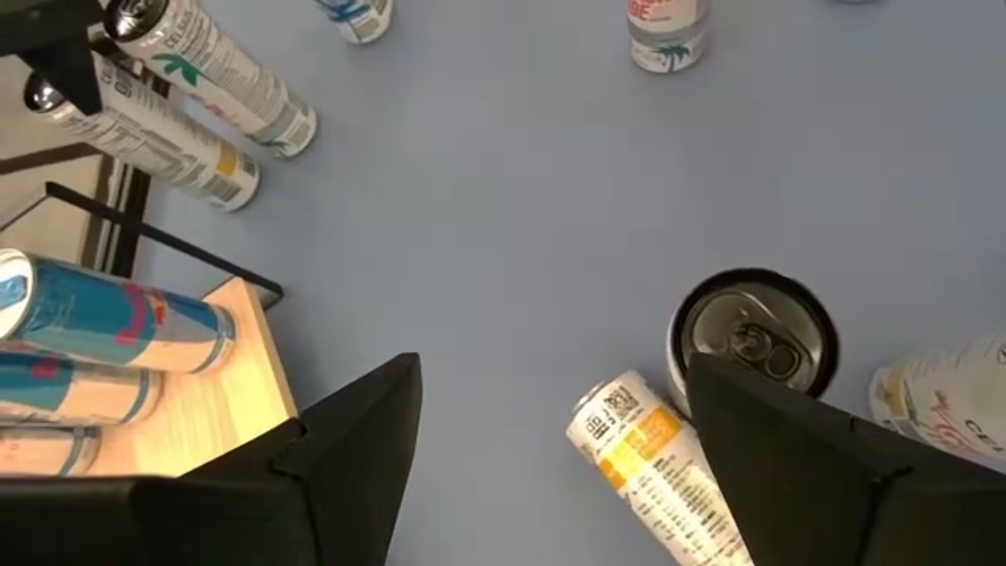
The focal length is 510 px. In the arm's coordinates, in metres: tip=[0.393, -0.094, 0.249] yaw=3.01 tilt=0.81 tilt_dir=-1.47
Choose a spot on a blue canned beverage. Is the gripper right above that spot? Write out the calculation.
Blue canned beverage: pixel (79, 313)
Going straight down, the gripper lands at: (612, 465)
Error right in the picture ~ -0.270 m
Error up in the picture ~ 0.074 m
Picture right, in the arm's axes = (cos(yaw), sin(yaw)) = (cos(3.01), sin(3.01)) = (-0.991, 0.131)
Picture up, in the arm's axes = (-sin(yaw), cos(yaw)) = (-0.131, -0.991)
Move = error right * picture right + error up * picture up = -0.270 * (-0.991, 0.131) + 0.074 * (-0.131, -0.991) = (0.258, -0.109) m
Goal = tip + move = (0.393, -0.094) + (0.258, -0.109) = (0.651, -0.203) m
Distance to move = sqrt(0.258**2 + (-0.109)**2) = 0.280 m
Lined up (within 0.02 m)? 0.280 >= 0.02, so no
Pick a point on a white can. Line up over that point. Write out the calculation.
White can: pixel (142, 131)
Going straight down, the gripper lands at: (612, 465)
Error right in the picture ~ -0.308 m
Error up in the picture ~ 0.228 m
Picture right, in the arm's axes = (cos(yaw), sin(yaw)) = (cos(3.01), sin(3.01)) = (-0.991, 0.131)
Picture up, in the arm's axes = (-sin(yaw), cos(yaw)) = (-0.131, -0.991)
Move = error right * picture right + error up * picture up = -0.308 * (-0.991, 0.131) + 0.228 * (-0.131, -0.991) = (0.275, -0.266) m
Goal = tip + move = (0.393, -0.094) + (0.275, -0.266) = (0.668, -0.360) m
Distance to move = sqrt(0.275**2 + (-0.266)**2) = 0.383 m
Lined up already (within 0.02 m)? 0.383 >= 0.02, so no
